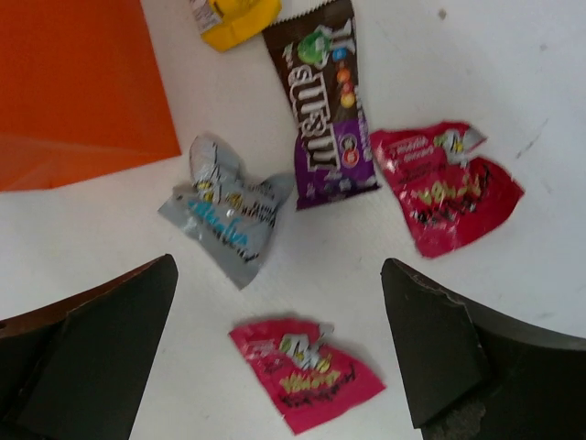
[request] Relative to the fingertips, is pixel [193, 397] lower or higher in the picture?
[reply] lower
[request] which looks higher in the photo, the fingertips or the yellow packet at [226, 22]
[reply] the yellow packet at [226, 22]
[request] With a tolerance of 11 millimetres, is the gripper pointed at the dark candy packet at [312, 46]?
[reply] nope
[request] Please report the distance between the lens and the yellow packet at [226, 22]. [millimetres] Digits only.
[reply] 235
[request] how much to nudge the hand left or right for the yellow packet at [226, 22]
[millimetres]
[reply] 39 left
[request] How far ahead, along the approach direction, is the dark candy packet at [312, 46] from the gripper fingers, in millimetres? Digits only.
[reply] 157
